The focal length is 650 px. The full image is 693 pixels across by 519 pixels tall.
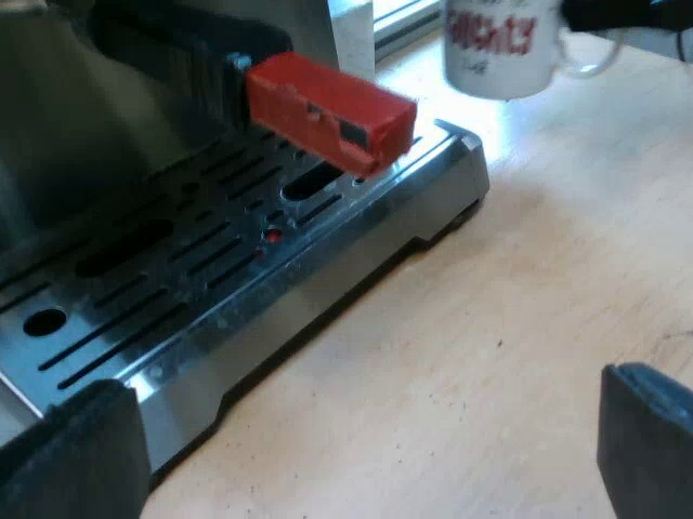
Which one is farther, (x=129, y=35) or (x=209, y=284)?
(x=209, y=284)

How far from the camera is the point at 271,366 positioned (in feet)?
1.150

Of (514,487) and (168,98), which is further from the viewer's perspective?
(168,98)

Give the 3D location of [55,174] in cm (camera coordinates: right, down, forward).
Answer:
(-15.5, -5.3, 34.4)

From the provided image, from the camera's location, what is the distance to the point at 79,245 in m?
0.345

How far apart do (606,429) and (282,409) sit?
23.2cm

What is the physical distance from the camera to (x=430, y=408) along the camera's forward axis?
1.075ft

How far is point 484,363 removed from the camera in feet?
1.140

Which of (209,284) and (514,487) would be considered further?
(209,284)

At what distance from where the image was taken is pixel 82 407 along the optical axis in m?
0.105

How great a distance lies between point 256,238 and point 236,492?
0.419 ft

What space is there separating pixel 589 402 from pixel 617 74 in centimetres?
37.3

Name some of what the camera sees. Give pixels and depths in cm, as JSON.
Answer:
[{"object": "red block", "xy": [330, 108], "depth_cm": 16.7}]

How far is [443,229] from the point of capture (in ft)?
1.414

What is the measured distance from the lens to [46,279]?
32.7 centimetres

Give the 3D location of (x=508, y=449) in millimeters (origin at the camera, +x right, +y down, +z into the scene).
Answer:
(72, 82, 310)

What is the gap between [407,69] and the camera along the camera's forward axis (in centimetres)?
60.4

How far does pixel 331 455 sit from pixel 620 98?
0.412 m
